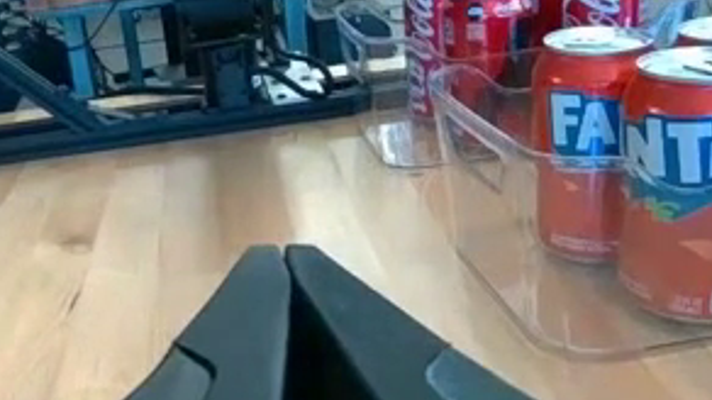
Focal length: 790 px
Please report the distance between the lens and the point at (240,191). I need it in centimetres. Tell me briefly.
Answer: About 61.7 cm.
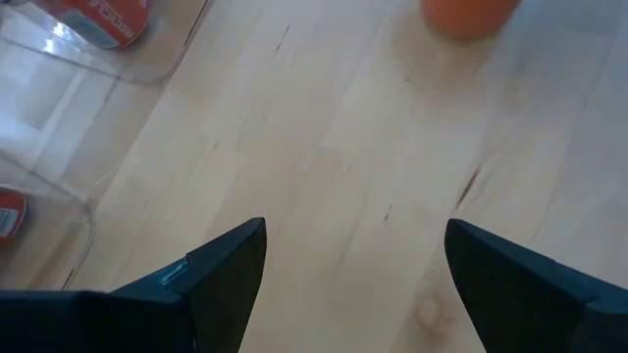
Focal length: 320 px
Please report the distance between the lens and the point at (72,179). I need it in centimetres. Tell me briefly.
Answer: About 24.7 cm.
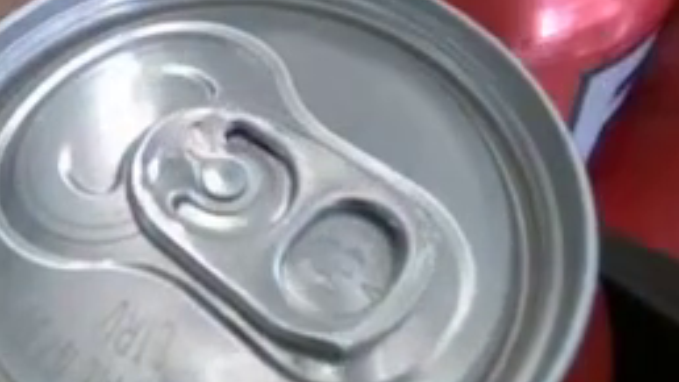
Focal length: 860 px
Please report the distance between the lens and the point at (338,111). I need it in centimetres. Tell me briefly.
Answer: About 7.2 cm.
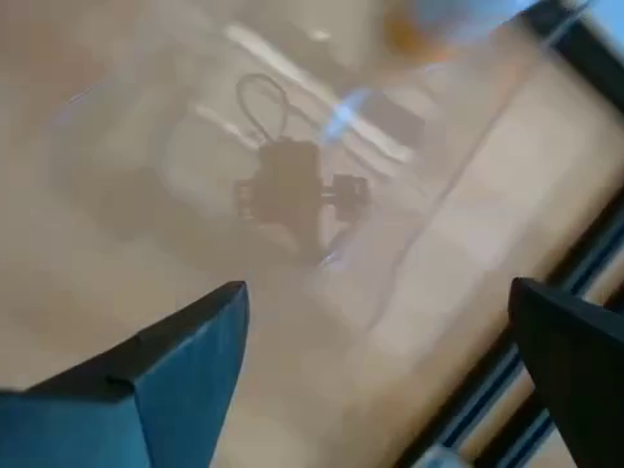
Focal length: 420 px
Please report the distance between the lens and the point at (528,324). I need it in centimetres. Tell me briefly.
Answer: About 9.5 cm.
